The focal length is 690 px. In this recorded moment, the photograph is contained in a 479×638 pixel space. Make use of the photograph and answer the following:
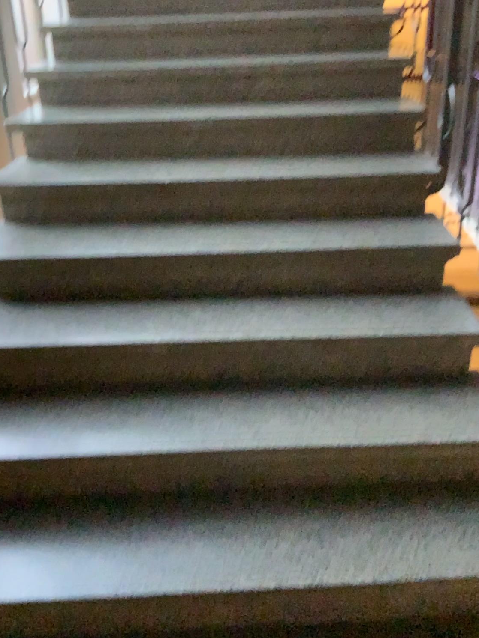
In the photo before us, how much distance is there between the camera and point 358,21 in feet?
9.83

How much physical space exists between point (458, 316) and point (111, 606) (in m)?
1.26

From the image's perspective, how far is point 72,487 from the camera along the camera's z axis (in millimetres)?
1852

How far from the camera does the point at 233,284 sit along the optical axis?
7.47 ft

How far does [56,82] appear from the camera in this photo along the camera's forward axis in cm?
291

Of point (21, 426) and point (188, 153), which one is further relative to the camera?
point (188, 153)

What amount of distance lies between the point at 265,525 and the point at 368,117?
1612 mm

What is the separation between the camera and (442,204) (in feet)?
7.82

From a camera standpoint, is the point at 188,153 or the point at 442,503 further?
the point at 188,153

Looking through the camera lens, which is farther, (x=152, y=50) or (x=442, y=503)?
(x=152, y=50)

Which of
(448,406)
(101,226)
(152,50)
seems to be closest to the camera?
(448,406)

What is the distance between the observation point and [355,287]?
2.27 m

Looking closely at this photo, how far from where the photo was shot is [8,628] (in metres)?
1.65

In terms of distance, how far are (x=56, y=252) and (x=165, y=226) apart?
0.39 meters

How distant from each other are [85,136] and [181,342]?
1.11 m

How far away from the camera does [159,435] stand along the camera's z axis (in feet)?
6.03

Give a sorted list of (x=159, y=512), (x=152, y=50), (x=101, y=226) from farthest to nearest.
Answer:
(x=152, y=50) > (x=101, y=226) > (x=159, y=512)

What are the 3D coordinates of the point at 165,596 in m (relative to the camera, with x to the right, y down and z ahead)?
(-0.17, 0.64, 1.62)

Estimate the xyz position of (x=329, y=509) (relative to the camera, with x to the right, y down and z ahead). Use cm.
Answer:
(23, 49, 180)

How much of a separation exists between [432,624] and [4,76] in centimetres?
295

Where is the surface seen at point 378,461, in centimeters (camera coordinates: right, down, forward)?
(37, 38, 185)

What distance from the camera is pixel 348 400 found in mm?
1979

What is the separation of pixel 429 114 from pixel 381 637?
5.75ft
